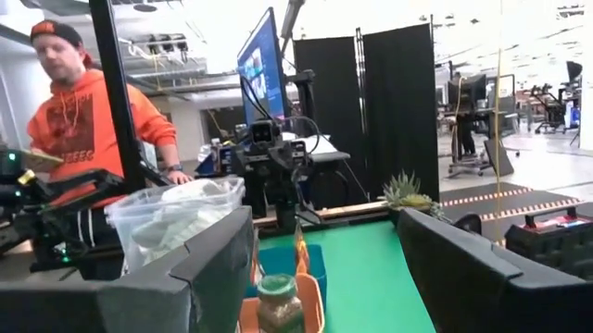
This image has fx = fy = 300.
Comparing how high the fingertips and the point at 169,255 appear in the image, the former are higher.
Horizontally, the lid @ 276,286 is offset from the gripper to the left.
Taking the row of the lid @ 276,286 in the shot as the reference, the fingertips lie above it.
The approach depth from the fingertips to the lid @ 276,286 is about 0.174m.
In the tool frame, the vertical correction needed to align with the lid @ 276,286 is 0.188m down.
